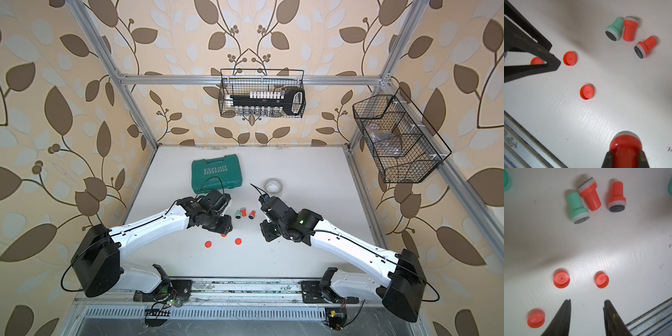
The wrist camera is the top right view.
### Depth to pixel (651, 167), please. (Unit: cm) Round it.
about 19 cm

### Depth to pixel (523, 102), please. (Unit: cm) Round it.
about 32 cm

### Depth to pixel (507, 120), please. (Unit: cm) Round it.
about 33 cm

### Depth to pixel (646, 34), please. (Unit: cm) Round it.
about 22 cm

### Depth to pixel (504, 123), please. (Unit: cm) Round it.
about 35 cm

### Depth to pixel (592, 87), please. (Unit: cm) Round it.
about 25 cm

